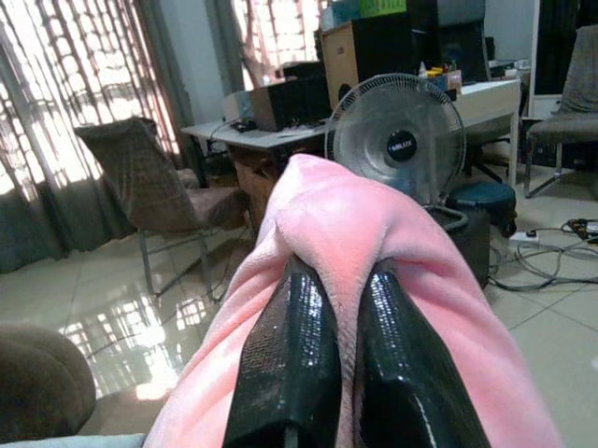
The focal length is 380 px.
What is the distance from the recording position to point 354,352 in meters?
0.067

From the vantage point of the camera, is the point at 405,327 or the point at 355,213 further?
the point at 355,213

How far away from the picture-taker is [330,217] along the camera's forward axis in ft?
0.295

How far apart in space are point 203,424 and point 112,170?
156.4 centimetres

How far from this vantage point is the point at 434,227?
0.120 meters

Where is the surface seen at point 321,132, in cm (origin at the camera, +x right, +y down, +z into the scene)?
(6.7, -29.8, 123.9)

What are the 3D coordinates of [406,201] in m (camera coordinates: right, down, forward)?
(0.033, -0.007, 0.120)

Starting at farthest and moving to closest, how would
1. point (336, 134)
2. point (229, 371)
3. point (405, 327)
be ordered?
point (336, 134)
point (229, 371)
point (405, 327)

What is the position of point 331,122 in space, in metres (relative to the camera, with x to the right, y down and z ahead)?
(0.090, -0.302, 1.139)

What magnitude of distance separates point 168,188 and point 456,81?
1160 mm

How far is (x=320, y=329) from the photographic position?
0.063 metres

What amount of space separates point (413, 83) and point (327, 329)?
1.211m

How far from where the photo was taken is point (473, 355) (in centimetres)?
9.7

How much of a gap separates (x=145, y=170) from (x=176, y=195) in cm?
14.1

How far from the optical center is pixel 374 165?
1152 millimetres

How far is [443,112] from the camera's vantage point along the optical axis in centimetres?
114.9

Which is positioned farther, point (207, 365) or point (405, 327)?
point (207, 365)

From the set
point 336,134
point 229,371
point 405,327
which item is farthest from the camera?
point 336,134

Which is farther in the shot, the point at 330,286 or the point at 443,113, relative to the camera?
the point at 443,113

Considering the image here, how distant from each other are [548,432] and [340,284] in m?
0.069

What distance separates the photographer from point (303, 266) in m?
0.077

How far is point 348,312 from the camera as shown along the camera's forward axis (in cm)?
6.9

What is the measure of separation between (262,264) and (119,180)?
1.543m
